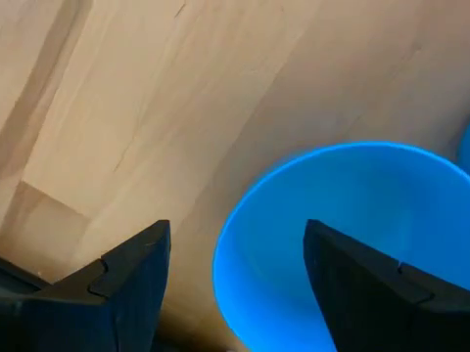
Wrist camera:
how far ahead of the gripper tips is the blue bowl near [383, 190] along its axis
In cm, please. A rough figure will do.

That'd be 6 cm.

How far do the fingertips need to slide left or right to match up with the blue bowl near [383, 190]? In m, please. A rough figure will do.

Estimate: 0.09 m to the right.

